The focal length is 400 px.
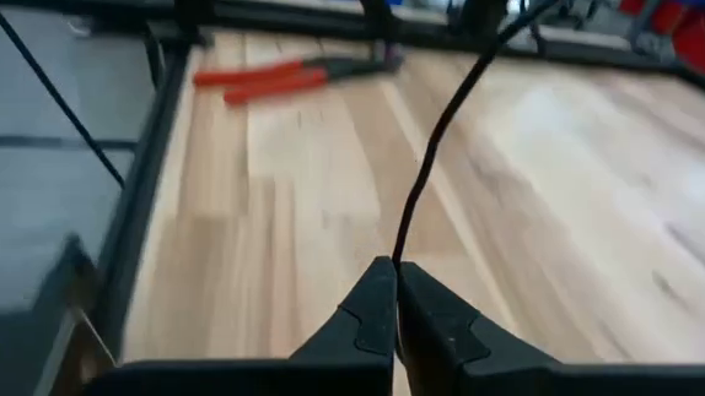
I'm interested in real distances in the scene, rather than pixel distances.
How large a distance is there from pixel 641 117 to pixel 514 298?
1.271 ft

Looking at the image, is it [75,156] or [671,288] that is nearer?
[671,288]

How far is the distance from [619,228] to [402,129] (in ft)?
0.61

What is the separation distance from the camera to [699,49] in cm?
250.4

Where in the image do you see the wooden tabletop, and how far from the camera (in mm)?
[554, 194], 311 mm

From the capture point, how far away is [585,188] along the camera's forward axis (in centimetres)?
32.5

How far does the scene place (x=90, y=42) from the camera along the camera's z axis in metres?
1.99

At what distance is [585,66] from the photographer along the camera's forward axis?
57.7 cm

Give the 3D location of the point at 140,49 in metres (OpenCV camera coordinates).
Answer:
(-1.065, -0.747, 2.022)

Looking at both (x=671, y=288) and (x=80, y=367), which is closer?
(x=80, y=367)

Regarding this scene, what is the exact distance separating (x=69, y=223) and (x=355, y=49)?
1.09 metres

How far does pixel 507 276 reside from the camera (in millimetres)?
233

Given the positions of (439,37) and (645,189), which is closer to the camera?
(645,189)

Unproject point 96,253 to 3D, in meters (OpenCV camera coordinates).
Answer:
(-0.131, 0.028, 0.204)

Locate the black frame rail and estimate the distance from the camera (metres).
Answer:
(149, 169), 0.254 metres

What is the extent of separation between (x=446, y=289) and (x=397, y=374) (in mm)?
108

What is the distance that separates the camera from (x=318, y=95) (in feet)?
1.22

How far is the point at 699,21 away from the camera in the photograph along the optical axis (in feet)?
8.33

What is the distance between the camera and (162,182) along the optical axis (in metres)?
0.25
